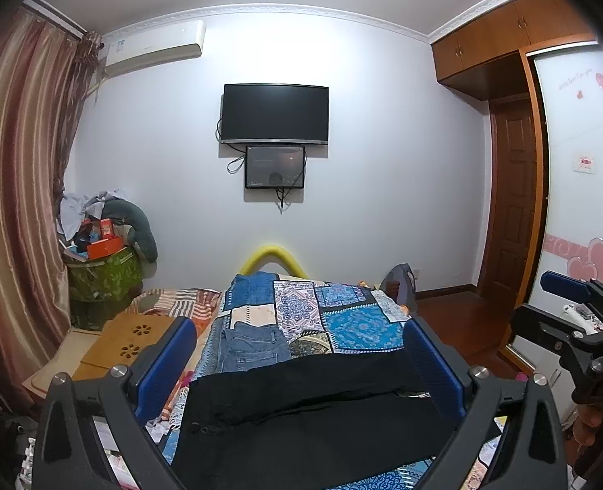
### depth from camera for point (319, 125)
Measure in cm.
156

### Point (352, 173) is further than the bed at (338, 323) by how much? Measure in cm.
90

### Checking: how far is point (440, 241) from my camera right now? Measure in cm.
201

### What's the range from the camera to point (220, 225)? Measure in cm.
168

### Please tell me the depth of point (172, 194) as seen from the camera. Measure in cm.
156

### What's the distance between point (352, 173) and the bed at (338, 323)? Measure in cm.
123

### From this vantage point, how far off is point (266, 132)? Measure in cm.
151

